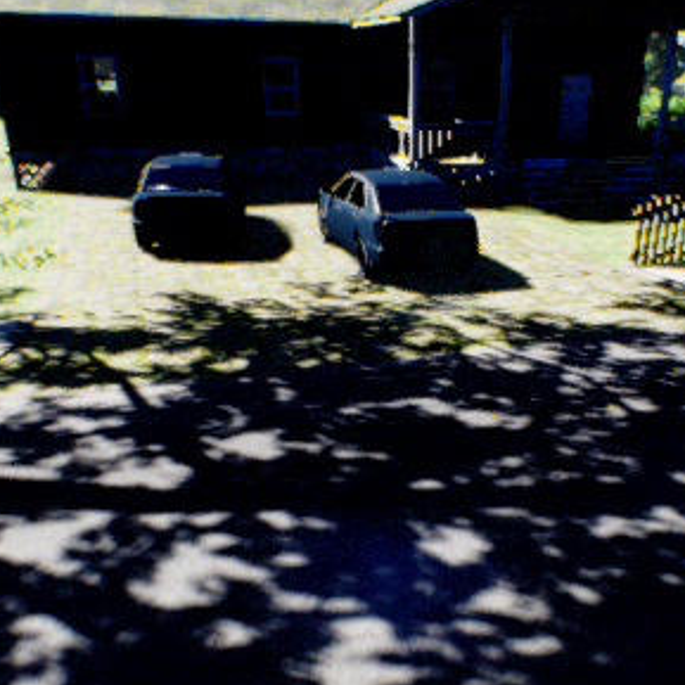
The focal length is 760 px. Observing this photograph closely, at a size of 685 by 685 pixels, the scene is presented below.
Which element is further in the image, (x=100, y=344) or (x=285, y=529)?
(x=100, y=344)

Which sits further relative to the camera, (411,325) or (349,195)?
(349,195)

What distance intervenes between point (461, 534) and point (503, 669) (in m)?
1.49

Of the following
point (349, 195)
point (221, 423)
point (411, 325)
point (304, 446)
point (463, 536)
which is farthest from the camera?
point (349, 195)

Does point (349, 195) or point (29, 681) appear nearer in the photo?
point (29, 681)

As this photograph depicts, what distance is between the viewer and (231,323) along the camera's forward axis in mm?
10989

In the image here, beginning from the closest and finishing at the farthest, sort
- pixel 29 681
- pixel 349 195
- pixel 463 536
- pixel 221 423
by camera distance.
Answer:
1. pixel 29 681
2. pixel 463 536
3. pixel 221 423
4. pixel 349 195

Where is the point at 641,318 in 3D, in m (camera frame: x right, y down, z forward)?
(4.44, -0.33, 10.89)

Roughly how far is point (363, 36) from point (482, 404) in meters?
18.3

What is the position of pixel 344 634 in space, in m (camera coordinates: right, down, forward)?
(0.02, 1.93, 4.86)

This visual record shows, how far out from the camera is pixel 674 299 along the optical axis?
11.7 meters

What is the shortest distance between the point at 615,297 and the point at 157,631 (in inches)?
364

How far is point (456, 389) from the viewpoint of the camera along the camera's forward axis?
28.3ft

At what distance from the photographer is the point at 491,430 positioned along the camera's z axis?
763 cm

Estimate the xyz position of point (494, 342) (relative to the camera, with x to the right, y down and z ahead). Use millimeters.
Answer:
(2059, 24, 10050)

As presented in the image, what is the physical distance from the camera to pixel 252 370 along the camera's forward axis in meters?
9.30

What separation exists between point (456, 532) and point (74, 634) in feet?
9.29

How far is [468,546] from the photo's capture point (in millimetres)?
5728

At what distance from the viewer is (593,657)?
4.53 meters

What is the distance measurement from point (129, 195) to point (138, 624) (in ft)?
61.1

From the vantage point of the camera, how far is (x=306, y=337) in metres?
10.3

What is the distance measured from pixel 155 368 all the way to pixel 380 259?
4.53 meters

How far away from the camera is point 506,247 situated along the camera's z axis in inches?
616
